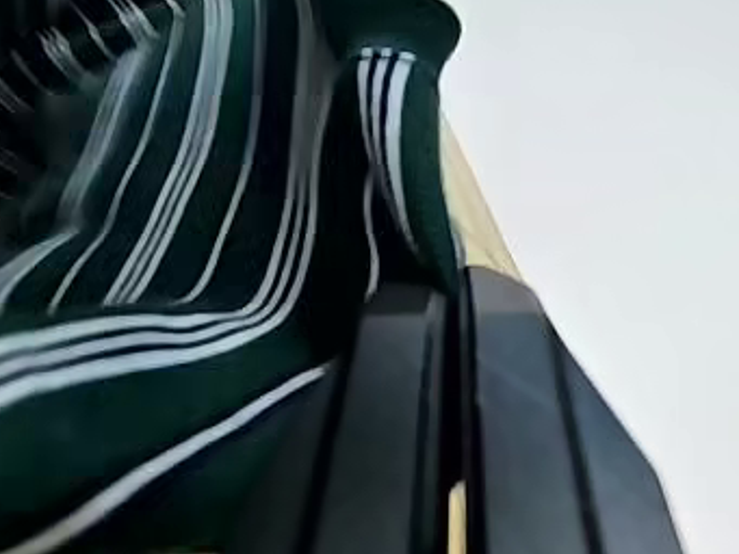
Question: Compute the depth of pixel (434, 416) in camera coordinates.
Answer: 6.9 cm

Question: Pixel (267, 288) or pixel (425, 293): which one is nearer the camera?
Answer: pixel (425, 293)

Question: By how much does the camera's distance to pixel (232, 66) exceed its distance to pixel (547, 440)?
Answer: 10.7 cm

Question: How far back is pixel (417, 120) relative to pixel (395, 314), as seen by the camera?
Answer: 2.7 cm

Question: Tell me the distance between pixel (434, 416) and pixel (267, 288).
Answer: 6.6 cm

